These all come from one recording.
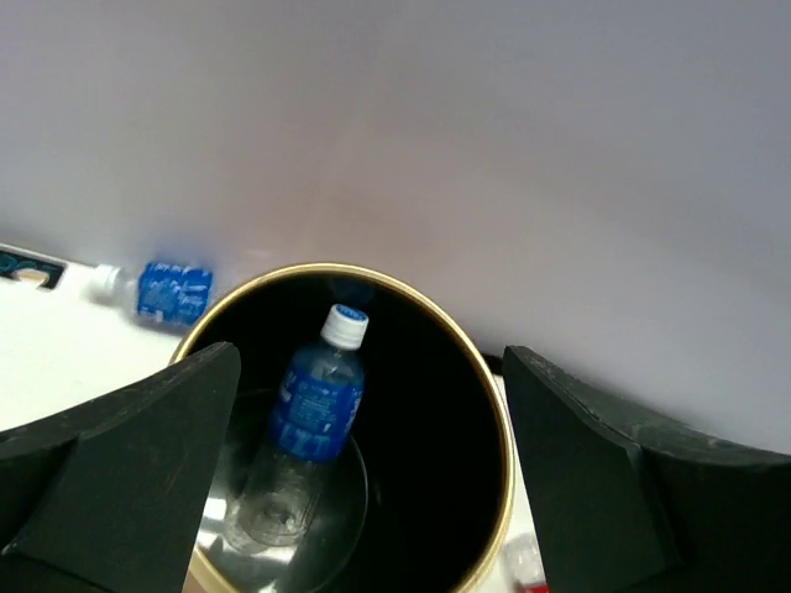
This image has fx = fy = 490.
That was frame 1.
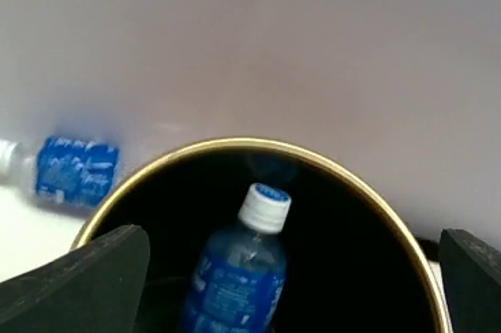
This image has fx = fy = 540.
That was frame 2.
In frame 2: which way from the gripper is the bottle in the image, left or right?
left
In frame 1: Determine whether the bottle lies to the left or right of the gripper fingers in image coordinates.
left
